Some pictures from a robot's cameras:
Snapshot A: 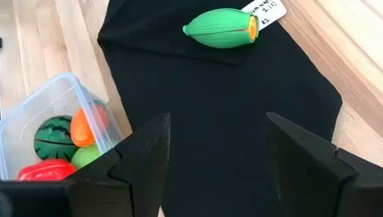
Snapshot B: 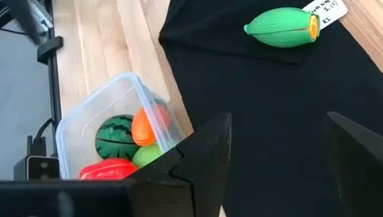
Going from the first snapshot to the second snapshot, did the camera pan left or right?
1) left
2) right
1
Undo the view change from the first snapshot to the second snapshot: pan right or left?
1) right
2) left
1
